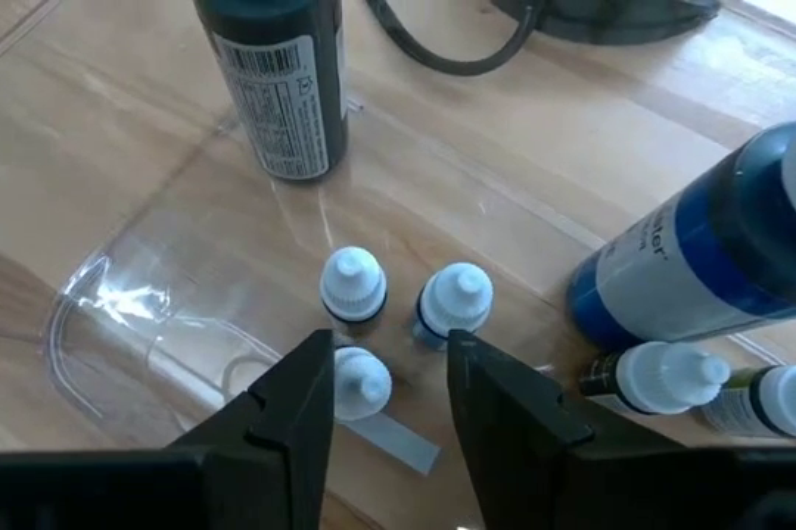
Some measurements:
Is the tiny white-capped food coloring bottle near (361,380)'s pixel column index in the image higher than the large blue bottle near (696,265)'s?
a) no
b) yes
a)
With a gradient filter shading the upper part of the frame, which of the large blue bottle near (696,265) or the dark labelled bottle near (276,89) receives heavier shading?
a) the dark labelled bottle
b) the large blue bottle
a)
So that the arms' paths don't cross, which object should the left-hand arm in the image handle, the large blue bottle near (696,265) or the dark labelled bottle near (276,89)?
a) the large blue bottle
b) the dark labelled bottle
b)
